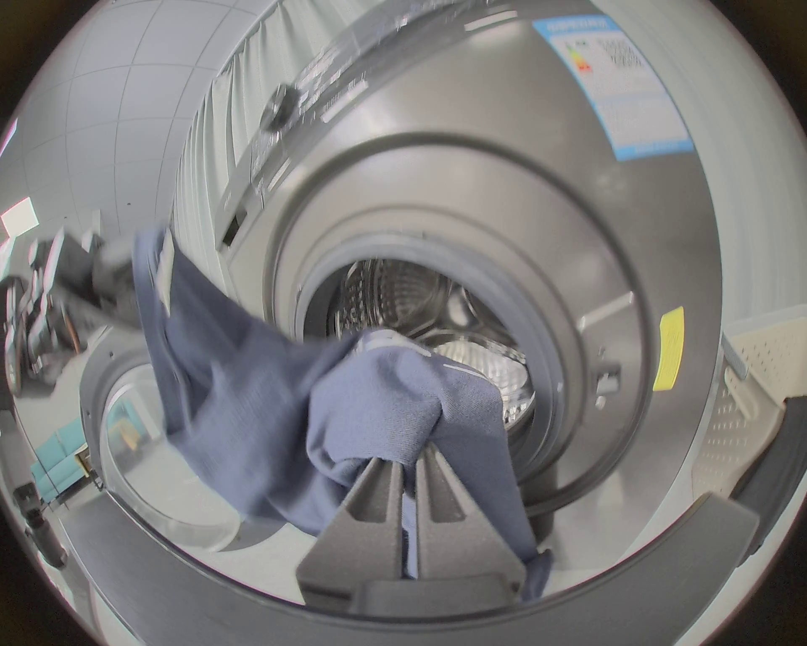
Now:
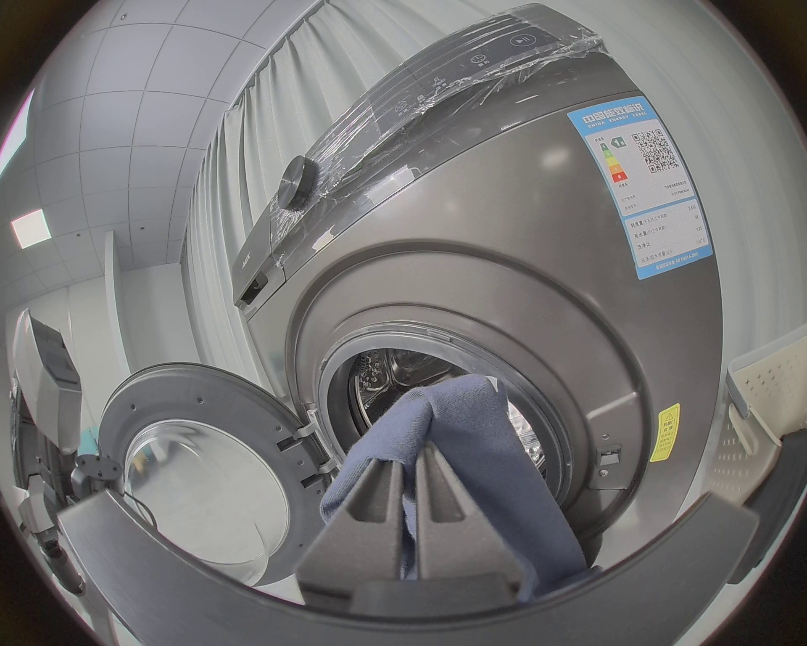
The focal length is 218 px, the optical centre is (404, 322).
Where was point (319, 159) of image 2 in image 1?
[301, 85]
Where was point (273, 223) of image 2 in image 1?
[254, 152]
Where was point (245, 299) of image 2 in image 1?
[226, 242]
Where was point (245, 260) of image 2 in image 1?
[226, 200]
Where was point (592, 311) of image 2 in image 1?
[576, 191]
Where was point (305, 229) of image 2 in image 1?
[284, 148]
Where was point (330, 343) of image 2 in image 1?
[306, 266]
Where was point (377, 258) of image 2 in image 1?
[353, 163]
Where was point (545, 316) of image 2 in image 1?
[526, 199]
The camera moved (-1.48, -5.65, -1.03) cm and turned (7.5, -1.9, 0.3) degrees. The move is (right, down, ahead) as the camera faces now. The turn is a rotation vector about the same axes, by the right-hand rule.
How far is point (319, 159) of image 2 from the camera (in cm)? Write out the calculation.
Match in image 1: (301, 85)
Lens distortion: too large to triangulate
Estimated depth ≈ 18.0 cm
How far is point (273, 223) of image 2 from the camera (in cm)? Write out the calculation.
Match in image 1: (254, 152)
Lens distortion: too large to triangulate
Estimated depth ≈ 23.8 cm
